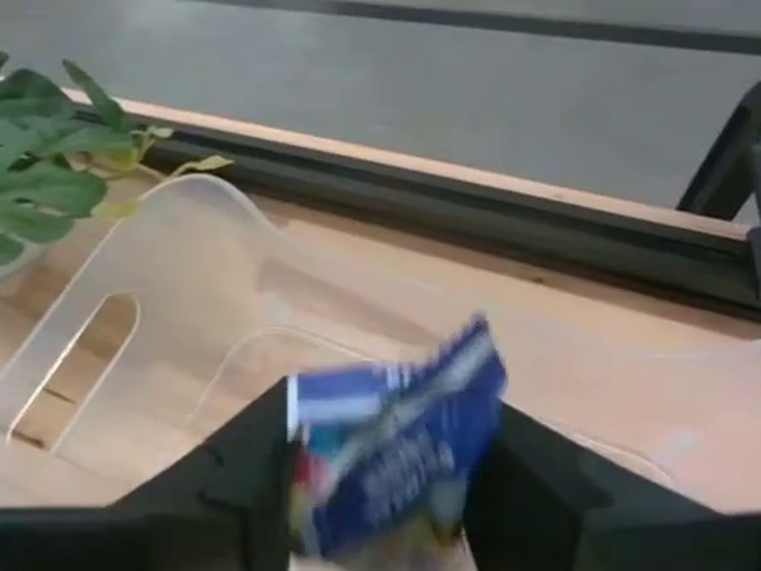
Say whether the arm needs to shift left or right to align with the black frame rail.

Right.

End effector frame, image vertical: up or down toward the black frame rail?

Up.

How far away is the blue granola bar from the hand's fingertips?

~3.3 cm.

